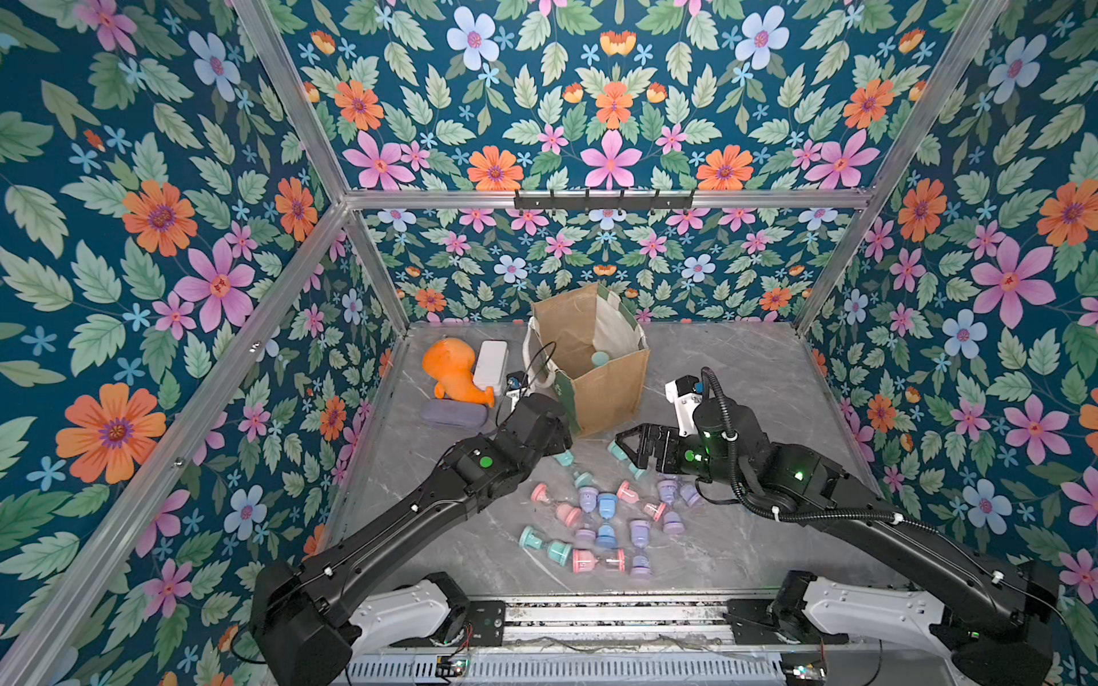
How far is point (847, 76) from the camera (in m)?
0.776
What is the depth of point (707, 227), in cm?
103.5
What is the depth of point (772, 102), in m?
0.809
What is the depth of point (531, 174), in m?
0.921
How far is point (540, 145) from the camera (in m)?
0.872
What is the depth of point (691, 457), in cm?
58.2
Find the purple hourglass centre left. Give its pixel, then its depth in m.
(587, 495), 0.870 m
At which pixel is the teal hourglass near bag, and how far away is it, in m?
(583, 479), 0.894 m
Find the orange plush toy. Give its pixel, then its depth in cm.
(449, 362), 105.2 cm
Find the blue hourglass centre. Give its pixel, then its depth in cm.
(607, 502), 87.7 cm
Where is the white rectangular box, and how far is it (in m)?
(493, 357), 1.086 m
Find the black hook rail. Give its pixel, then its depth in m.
(657, 203), 0.934 m
